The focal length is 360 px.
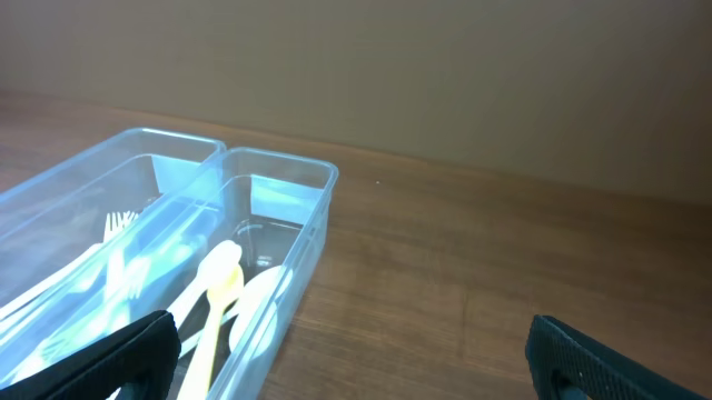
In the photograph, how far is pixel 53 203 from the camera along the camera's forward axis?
0.36 meters

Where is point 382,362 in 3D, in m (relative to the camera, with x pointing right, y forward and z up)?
(0.026, 0.315, -0.144)

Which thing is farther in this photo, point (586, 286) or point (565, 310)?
point (586, 286)

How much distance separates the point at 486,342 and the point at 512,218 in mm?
227

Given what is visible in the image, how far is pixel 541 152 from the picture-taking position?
58.1cm

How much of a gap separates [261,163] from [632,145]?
0.55 m

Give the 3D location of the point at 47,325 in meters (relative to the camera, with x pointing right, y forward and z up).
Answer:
(-0.251, 0.293, -0.104)

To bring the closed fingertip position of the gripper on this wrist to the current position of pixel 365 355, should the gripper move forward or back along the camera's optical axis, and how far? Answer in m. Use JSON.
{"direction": "forward", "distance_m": 0.225}

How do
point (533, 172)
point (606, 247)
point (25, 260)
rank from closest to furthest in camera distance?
point (25, 260), point (606, 247), point (533, 172)

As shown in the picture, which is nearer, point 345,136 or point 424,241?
point 424,241

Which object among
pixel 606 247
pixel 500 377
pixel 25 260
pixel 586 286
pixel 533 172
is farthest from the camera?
pixel 533 172

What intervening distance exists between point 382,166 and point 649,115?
15.53 inches

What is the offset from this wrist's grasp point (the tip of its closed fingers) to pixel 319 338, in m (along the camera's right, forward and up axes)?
(-0.030, 0.235, -0.093)

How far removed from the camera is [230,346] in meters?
0.30

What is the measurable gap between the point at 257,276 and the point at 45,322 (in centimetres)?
17.3

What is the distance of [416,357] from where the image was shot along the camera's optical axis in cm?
32.2

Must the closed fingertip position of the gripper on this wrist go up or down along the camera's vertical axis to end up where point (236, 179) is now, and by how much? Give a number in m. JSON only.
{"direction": "up", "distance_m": 0.058}

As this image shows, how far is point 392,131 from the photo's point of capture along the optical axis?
2.035ft

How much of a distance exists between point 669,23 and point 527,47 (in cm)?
16.2

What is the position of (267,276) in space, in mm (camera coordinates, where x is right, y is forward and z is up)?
(-86, 364, -78)

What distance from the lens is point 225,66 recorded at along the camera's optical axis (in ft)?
2.04

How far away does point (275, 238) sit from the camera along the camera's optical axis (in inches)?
17.16

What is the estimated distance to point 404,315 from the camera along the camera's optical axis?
14.14 inches

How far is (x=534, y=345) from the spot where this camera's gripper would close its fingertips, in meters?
0.05

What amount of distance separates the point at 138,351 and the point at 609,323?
0.44 metres

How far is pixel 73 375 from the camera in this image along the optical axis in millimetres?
61

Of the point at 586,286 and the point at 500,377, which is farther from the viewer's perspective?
the point at 586,286
